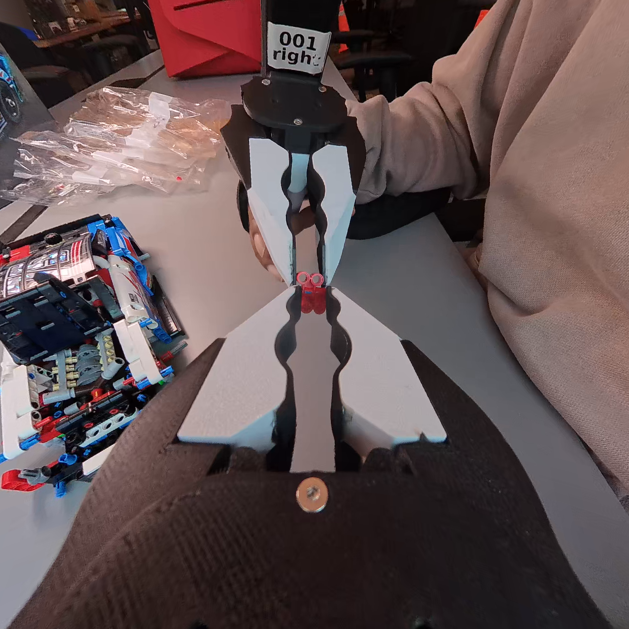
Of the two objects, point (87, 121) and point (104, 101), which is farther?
point (104, 101)

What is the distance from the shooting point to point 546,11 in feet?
0.61

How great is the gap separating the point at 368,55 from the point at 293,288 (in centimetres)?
103.3

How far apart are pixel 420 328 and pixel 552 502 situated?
0.14 m

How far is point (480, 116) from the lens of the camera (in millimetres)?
248

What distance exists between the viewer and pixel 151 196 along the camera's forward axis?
42.5 centimetres

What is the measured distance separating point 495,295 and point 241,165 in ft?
0.75

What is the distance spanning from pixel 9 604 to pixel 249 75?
107.0 cm

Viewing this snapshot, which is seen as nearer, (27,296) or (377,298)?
(27,296)

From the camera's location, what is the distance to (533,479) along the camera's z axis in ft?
0.54

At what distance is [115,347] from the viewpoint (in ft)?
0.73

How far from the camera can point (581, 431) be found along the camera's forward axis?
0.17 meters

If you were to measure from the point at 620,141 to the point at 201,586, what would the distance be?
9.78 inches

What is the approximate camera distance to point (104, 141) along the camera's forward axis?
0.44 meters

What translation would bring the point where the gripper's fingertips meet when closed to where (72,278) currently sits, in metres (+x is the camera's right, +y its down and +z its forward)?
(-0.189, -0.014, 0.054)

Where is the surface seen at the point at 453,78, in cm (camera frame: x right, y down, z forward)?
(13.2, -22.5, 25.2)

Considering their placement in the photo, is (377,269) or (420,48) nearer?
(377,269)

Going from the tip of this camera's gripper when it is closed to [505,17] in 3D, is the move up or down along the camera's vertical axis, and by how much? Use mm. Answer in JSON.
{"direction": "up", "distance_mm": 228}

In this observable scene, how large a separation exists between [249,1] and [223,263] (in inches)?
31.00

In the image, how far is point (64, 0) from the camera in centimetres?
323.1

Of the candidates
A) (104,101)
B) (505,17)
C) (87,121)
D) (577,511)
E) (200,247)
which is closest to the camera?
(577,511)

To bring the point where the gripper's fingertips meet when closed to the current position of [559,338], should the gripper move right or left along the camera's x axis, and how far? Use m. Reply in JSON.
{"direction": "right", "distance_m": 0.167}

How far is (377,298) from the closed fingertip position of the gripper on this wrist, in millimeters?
126

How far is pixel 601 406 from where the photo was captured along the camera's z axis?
6.29 inches

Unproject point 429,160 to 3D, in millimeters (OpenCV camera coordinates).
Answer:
(122, -163, 279)

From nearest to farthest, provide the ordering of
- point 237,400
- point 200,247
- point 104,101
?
1. point 237,400
2. point 200,247
3. point 104,101

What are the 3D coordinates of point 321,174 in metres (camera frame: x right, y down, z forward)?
(0.004, -0.090, 0.170)
